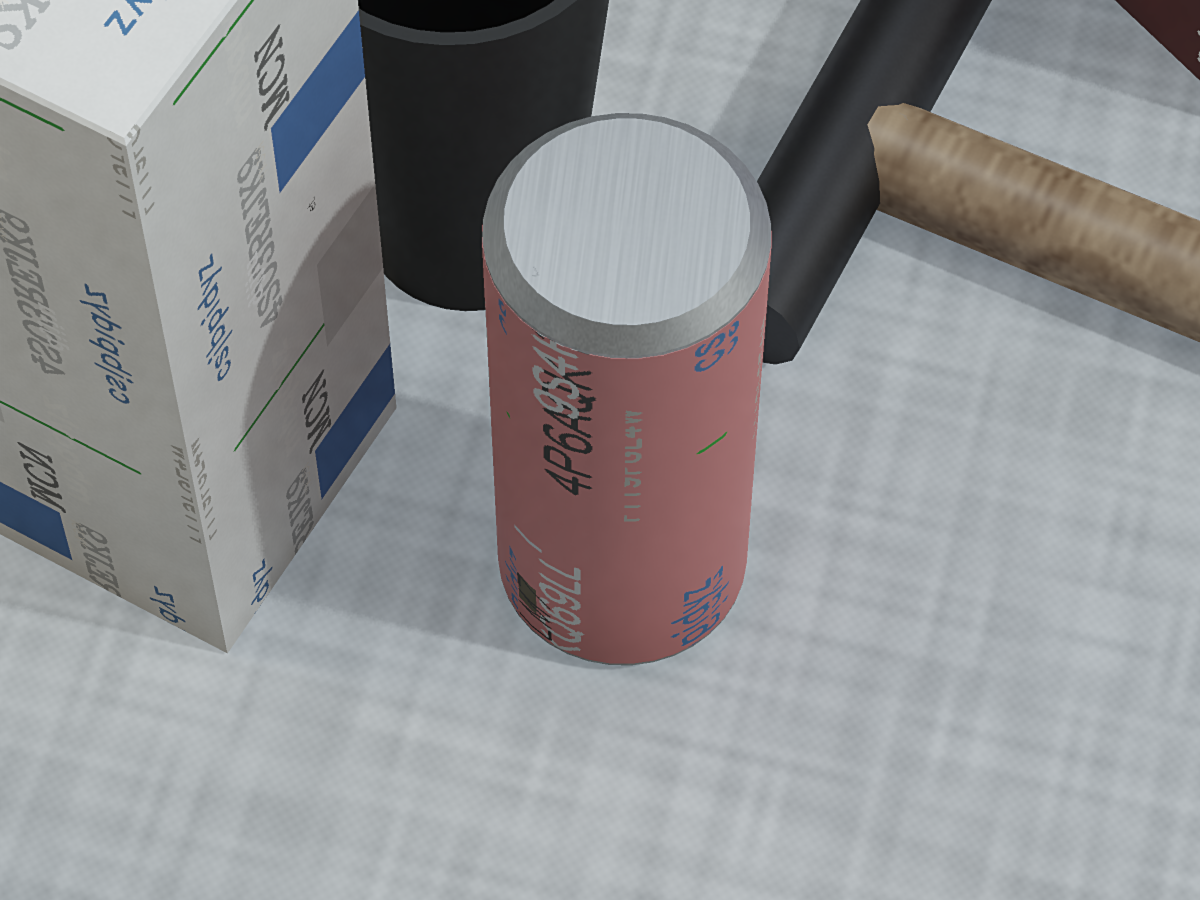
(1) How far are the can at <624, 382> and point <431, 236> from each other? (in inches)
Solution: 5.1 inches
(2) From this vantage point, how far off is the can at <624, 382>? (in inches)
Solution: 25.9 inches
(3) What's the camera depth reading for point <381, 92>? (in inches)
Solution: 28.6 inches
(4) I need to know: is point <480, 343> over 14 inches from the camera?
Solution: yep
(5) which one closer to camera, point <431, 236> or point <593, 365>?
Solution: point <593, 365>
